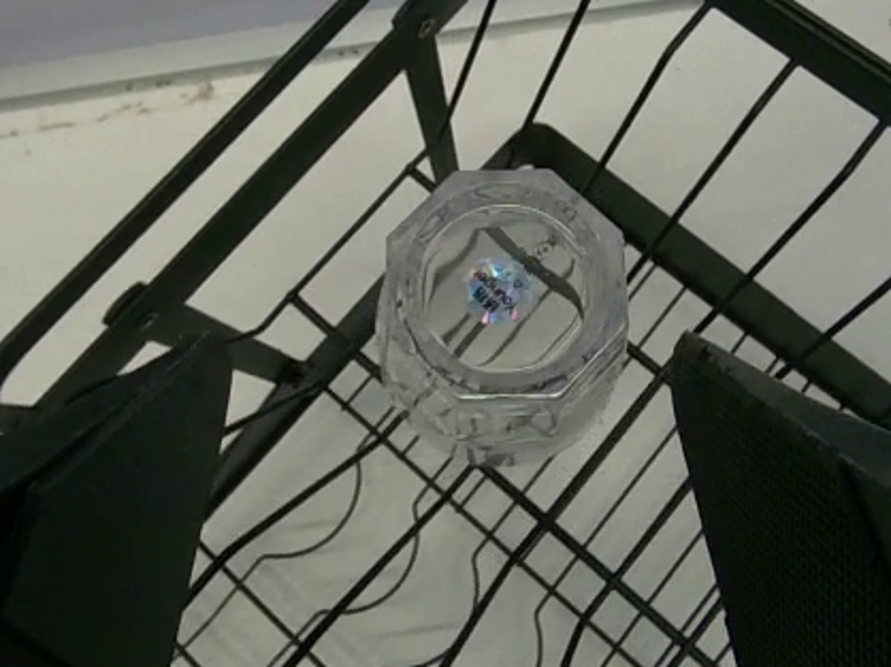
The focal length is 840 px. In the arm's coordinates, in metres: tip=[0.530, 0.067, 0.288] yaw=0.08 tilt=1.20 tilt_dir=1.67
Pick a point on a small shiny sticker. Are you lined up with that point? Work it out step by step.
Small shiny sticker: pixel (499, 284)
Going straight down, the gripper lands at: (447, 344)
Error right in the picture ≈ 0.010 m
Error up in the picture ≈ 0.011 m
Picture right, in the arm's axes = (cos(yaw), sin(yaw)) = (cos(0.08), sin(0.08)) = (0.997, 0.080)
Picture up, in the arm's axes = (-sin(yaw), cos(yaw)) = (-0.080, 0.997)
Move = error right × picture right + error up × picture up = 0.010 × (0.997, 0.080) + 0.011 × (-0.080, 0.997) = (0.009, 0.012) m
Goal = tip + move = (0.530, 0.067) + (0.009, 0.012) = (0.539, 0.079) m
Length of the move = √(0.009² + 0.012²) = 0.015 m
Lined up (within 0.02 m)? 0.015 < 0.02, so yes
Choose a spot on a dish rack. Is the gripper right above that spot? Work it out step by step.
Dish rack: pixel (384, 584)
Going straight down, the gripper lands at: (447, 344)
Error right in the picture ≈ -0.046 m
Error up in the picture ≈ -0.060 m
Picture right, in the arm's axes = (cos(yaw), sin(yaw)) = (cos(0.08), sin(0.08)) = (0.997, 0.080)
Picture up, in the arm's axes = (-sin(yaw), cos(yaw)) = (-0.080, 0.997)
Move = error right × picture right + error up × picture up = -0.046 × (0.997, 0.080) + (-0.060) × (-0.080, 0.997) = (-0.041, -0.064) m
Goal = tip + move = (0.530, 0.067) + (-0.041, -0.064) = (0.489, 0.003) m
Length of the move = √((-0.041)² + (-0.064)²) = 0.076 m
Lined up (within 0.02 m)? 0.076 ≥ 0.02, so no
